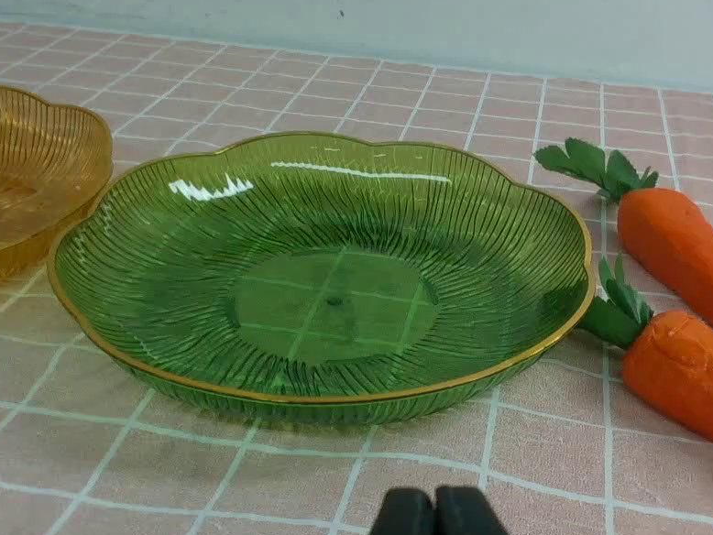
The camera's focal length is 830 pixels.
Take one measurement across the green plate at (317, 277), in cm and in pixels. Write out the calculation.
Physical size: about 23.6 cm
Edge pixels: (47, 264), (592, 292)
Size in the image = sqrt((592 - 47)^2 + (292 - 264)^2) = 546 px
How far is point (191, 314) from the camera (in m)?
0.402
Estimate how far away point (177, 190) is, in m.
0.446
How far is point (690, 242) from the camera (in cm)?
42.9
